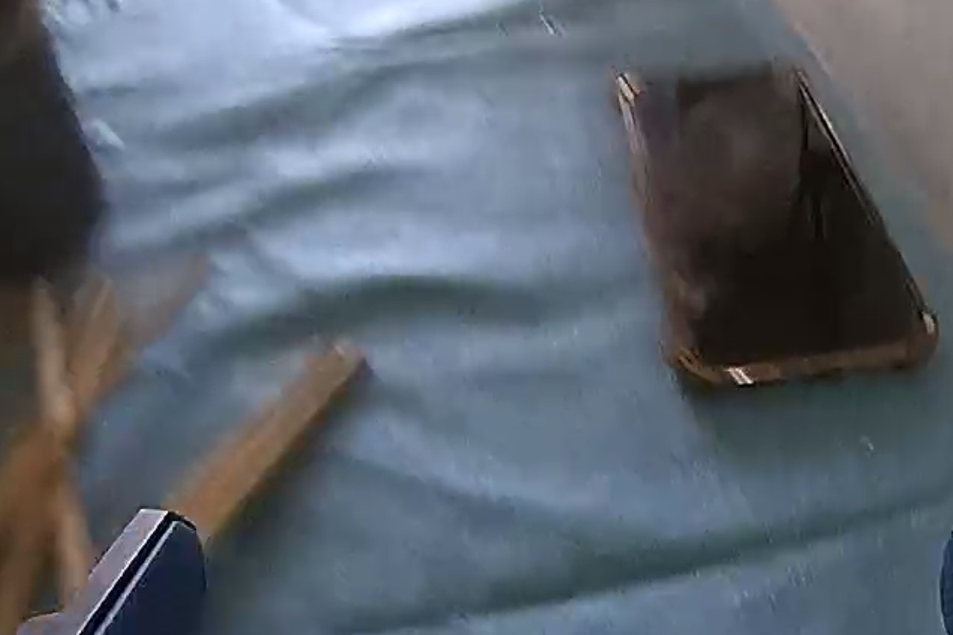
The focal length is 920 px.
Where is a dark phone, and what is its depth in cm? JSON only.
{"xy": [779, 265], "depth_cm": 28.5}
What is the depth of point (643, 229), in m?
0.311
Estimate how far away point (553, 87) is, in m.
0.385
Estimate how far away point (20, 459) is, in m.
0.240
